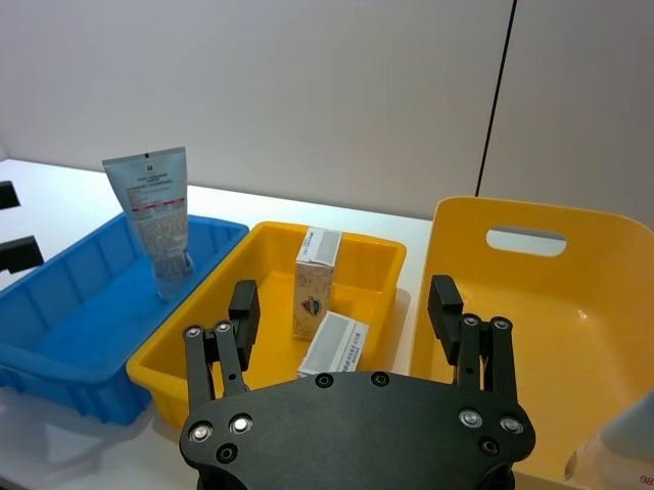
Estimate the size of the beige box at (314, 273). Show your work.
Actual size ≈ 10.8 cm
Edges: (303, 337), (322, 228)
Size in pixels = sqrt((322 - 303)^2 + (337 - 228)^2) = 111 px
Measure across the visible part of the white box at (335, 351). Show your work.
Actual size ≈ 3.3 cm
Edges: (311, 342), (358, 360)
Size in pixels = sqrt((358 - 311)^2 + (360 - 342)^2) = 50 px
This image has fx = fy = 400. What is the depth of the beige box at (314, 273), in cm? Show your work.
Distance = focal length * actual size / size in pixels = 400 * 10.8 / 111 = 38.9 cm
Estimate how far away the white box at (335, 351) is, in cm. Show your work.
Distance = focal length * actual size / size in pixels = 400 * 3.3 / 50 = 26.4 cm
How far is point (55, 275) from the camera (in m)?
0.410
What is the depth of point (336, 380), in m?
0.119
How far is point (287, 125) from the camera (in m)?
0.600
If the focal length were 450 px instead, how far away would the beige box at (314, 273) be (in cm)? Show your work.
Distance = focal length * actual size / size in pixels = 450 * 10.8 / 111 = 43.8 cm
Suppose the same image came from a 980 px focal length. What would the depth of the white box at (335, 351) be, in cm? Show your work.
Distance = focal length * actual size / size in pixels = 980 * 3.3 / 50 = 64.7 cm
